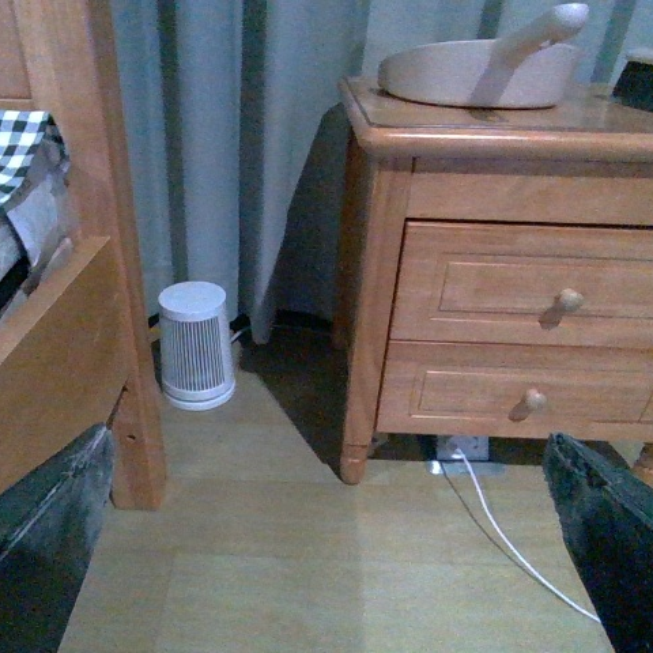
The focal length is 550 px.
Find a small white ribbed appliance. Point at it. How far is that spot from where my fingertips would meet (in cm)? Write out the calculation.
Where the fingertips would meet: at (327, 447), depth ≈ 10.2 cm
Small white ribbed appliance: at (195, 344), depth ≈ 86.7 cm
Ahead = object depth − fingertip depth = 86.7 − 10.2 = 76.5 cm
Right of the fingertips ≈ -14.3 cm
Down from the fingertips ≈ -0.3 cm
Total distance = √(ahead² + right² + down²) = √(76.5² + (-14.3)² + (-0.3)²) = 77.8 cm
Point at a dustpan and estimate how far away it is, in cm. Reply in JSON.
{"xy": [471, 75], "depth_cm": 59.2}
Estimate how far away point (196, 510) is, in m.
0.749
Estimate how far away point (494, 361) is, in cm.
64.8
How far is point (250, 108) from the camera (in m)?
0.838
